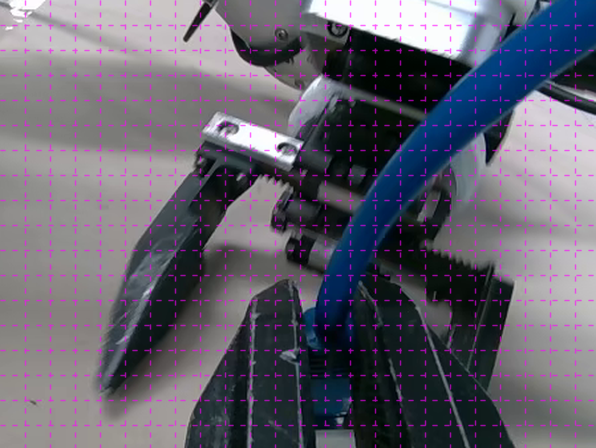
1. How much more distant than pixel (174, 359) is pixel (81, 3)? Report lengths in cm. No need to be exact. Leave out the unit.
17
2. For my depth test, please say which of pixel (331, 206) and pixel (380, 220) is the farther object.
pixel (331, 206)
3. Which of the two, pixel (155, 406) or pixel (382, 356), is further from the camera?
pixel (155, 406)
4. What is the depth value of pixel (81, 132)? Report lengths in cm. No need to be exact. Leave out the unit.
22
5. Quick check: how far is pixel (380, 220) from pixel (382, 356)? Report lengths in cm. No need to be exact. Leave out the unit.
2
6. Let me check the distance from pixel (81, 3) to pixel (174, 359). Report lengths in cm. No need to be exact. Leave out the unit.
26
